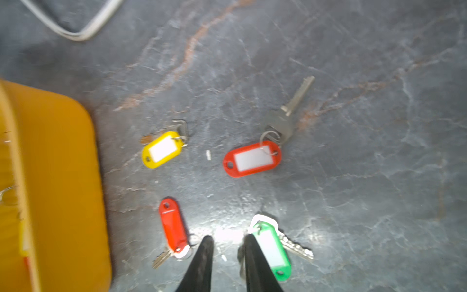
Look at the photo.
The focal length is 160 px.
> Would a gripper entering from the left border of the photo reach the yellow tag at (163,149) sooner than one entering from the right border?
yes
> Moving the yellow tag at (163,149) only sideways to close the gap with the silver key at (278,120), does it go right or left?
right
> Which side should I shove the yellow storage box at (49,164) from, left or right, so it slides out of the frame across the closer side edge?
right
